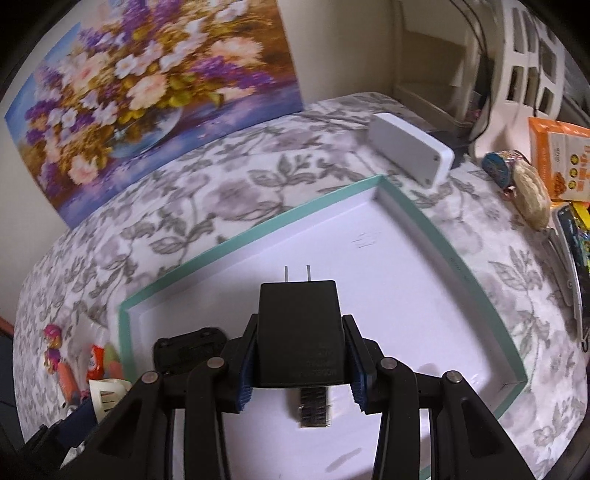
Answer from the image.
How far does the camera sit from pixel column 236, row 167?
Maybe 10.8 inches.
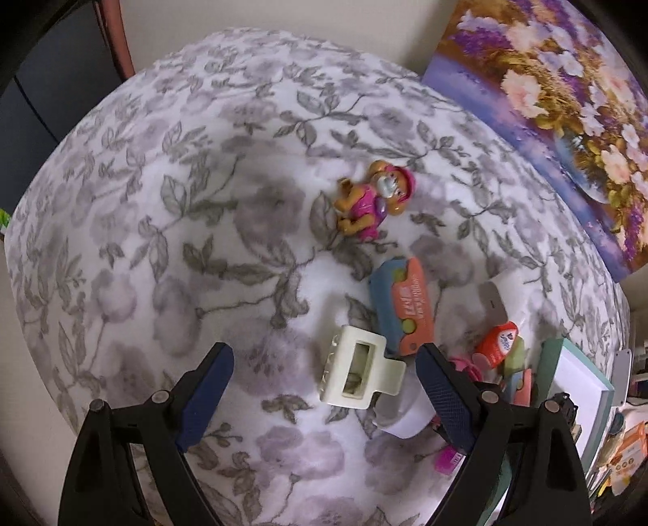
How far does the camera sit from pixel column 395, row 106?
Maybe 10.1 inches.
